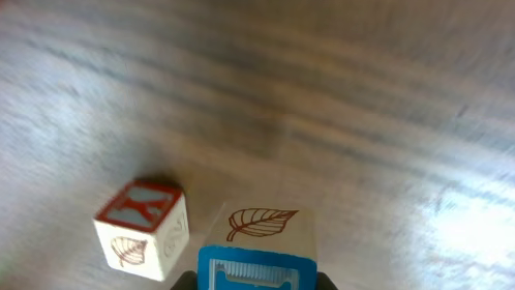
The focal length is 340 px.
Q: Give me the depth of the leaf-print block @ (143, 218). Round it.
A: Roughly 14 centimetres.
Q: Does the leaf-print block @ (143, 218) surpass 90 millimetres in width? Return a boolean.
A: False
